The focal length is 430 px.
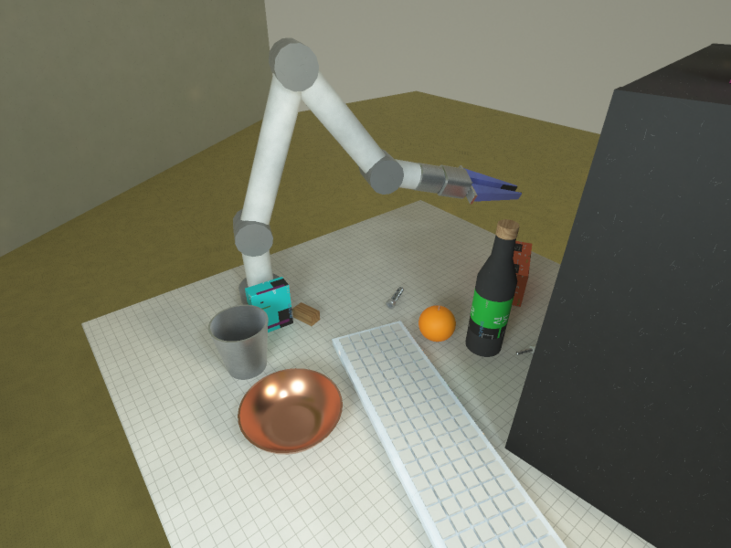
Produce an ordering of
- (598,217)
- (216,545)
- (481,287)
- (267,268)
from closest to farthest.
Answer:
(598,217)
(216,545)
(481,287)
(267,268)

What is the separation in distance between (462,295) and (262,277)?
38.9 centimetres

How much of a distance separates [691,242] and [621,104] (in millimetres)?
119

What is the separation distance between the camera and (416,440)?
56.7cm

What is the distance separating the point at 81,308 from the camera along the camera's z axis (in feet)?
6.982

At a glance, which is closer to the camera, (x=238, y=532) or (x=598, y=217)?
(x=598, y=217)

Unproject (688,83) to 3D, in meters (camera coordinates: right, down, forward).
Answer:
(0.261, -0.154, 0.349)

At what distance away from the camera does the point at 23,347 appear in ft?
6.230

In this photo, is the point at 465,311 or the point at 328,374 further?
the point at 465,311

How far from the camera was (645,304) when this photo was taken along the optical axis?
37.6 centimetres

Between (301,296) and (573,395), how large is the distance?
0.529 m

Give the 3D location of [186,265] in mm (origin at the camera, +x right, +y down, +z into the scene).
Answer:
(-1012, -49, 2453)

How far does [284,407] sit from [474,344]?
31.9cm

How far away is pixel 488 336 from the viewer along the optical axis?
692 mm

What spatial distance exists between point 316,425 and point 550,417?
0.302 m

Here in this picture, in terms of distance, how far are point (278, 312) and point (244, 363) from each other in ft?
0.422

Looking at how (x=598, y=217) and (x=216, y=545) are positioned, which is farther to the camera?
(x=216, y=545)

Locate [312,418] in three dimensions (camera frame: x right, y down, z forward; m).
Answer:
(-0.075, 0.204, 0.610)

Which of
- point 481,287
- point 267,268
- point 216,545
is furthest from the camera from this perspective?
point 267,268

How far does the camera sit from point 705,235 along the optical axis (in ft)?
1.066

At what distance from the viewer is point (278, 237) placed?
2729mm

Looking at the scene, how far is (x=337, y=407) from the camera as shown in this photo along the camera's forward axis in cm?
59.3

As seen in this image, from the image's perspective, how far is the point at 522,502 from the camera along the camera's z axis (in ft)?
1.648
